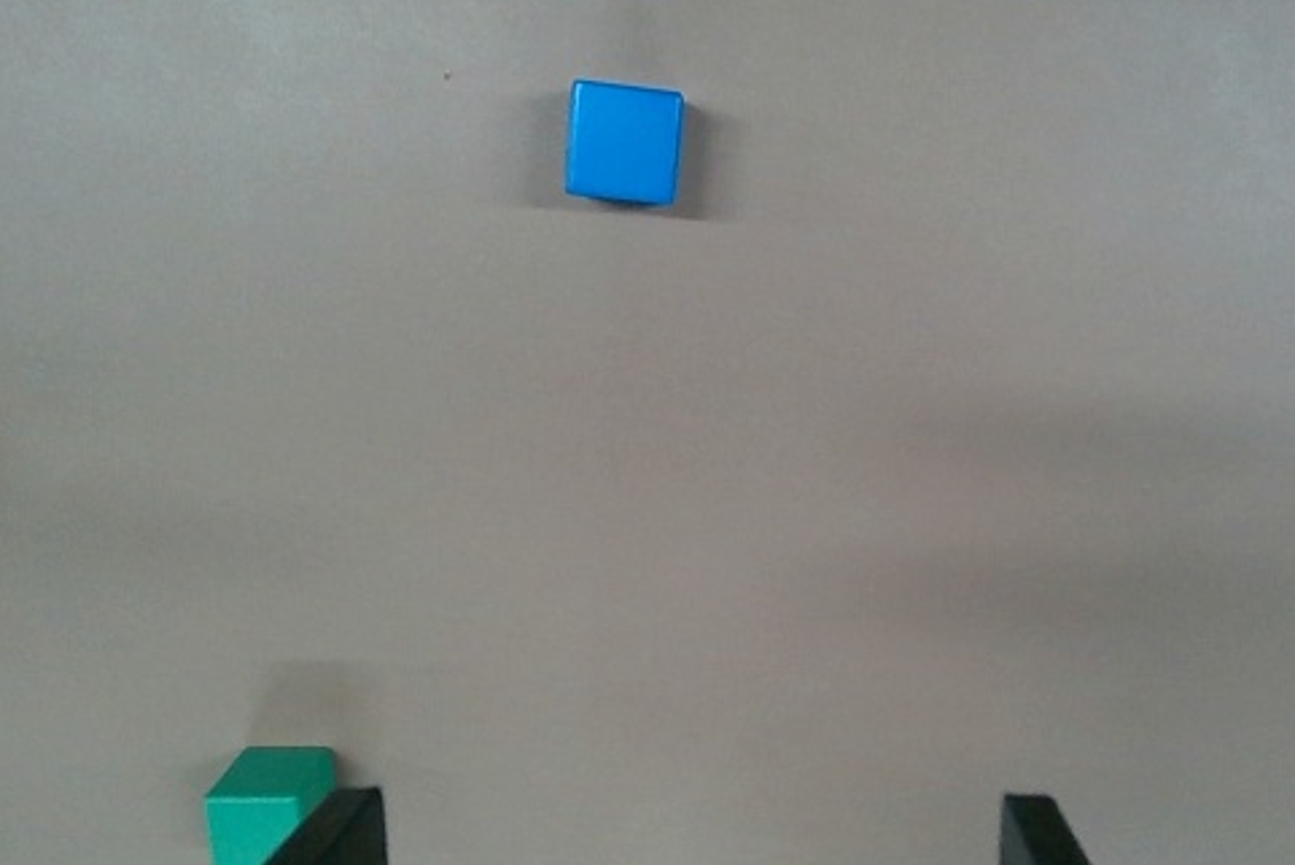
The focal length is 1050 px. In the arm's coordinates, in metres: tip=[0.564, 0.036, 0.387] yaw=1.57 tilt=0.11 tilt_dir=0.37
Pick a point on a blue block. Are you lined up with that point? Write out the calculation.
Blue block: pixel (625, 127)
Where the gripper would land: (715, 392)
Offset right in the image ~ -0.037 m
Offset up in the image ~ 0.129 m
Image right, in the arm's axes = (cos(yaw), sin(yaw)) = (cos(1.57), sin(1.57)) = (0.001, 1.000)
Image up, in the arm's axes = (-sin(yaw), cos(yaw)) = (-1.000, 0.001)
Move = offset right * image right + offset up * image up = -0.037 * (0.001, 1.000) + 0.129 * (-1.000, 0.001) = (-0.129, -0.037) m
Goal = tip + move = (0.564, 0.036) + (-0.129, -0.037) = (0.435, -0.001) m
Distance to move = sqrt((-0.129)**2 + (-0.037)**2) = 0.134 m
Lined up (within 0.02 m)? 0.134 >= 0.02, so no
